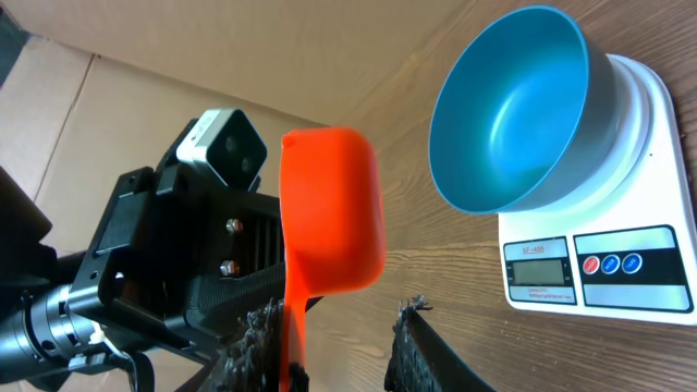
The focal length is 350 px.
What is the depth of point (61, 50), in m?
0.749
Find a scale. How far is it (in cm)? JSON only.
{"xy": [599, 248], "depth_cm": 26.7}
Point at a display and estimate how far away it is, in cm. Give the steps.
Position in the image: (536, 271)
Edge pixels: (514, 272), (562, 272)
Apparent size = 562 - 514 = 48 px
True size ≈ 4.4 cm
Distance = focal length * true size / apparent size = 350 * 4.4 / 48 = 32.1 cm
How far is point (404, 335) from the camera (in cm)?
8.0
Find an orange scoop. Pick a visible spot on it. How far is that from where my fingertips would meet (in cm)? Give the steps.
Where the fingertips would meet: pixel (344, 324), depth ≈ 9.5 cm
Orange scoop: pixel (332, 219), depth ≈ 9.4 cm
Forward = object depth - fingertip depth = 9.4 - 9.5 = -0.1 cm
Right of the fingertips ≈ -0.3 cm
Down from the fingertips ≈ -2.8 cm
Distance = sqrt(forward^2 + right^2 + down^2) = sqrt((-0.1)^2 + (-0.3)^2 + (-2.8)^2) = 2.8 cm
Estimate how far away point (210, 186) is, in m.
0.159
